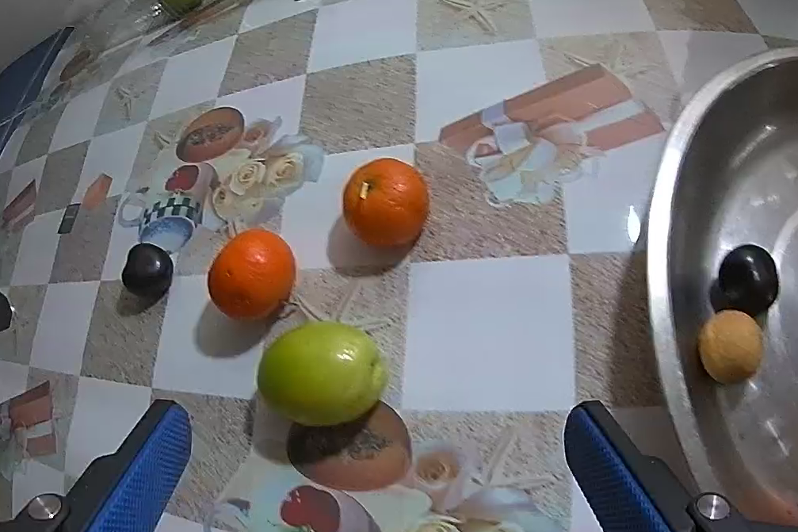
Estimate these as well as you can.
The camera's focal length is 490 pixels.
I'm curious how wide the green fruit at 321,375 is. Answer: 4.7 centimetres
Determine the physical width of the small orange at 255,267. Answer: 4.0 centimetres
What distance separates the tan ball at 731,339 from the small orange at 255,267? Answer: 18.0 centimetres
